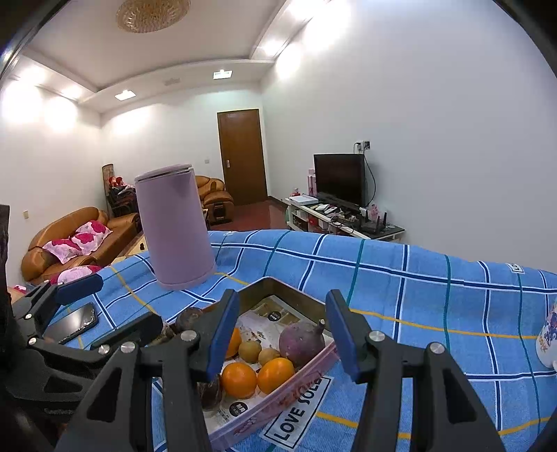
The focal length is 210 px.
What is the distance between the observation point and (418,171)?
1.170 metres

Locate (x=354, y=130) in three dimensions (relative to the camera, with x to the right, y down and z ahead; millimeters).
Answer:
(660, -985, 1675)

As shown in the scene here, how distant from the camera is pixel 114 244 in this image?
1953 mm

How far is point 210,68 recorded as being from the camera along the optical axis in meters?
2.675

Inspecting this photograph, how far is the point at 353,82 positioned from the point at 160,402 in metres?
2.180

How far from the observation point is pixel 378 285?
0.979 feet

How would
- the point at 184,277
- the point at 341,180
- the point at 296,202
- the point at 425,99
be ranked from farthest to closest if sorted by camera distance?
the point at 296,202 > the point at 341,180 > the point at 425,99 > the point at 184,277

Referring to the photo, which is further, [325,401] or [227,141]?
[227,141]

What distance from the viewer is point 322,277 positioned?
0.339 m

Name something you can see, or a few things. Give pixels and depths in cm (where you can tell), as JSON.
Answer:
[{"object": "pink-rimmed metal tin", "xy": [274, 283], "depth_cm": 30.9}, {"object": "tall pink kettle", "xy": [175, 225], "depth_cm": 34.5}, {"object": "phone", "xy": [71, 323]}, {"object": "white mug", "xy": [548, 339]}, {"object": "purple passion fruit", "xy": [300, 341], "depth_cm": 19.5}]

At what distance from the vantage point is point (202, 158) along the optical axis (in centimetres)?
388.8

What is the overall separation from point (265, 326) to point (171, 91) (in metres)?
4.837

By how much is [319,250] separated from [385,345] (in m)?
0.304

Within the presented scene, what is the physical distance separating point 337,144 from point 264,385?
2.201 meters

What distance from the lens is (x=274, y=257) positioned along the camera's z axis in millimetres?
392

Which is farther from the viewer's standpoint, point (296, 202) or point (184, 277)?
point (296, 202)

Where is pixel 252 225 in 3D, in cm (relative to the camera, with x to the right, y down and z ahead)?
(-43.1, -21.1, 316.0)

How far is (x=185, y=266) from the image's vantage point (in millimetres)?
371
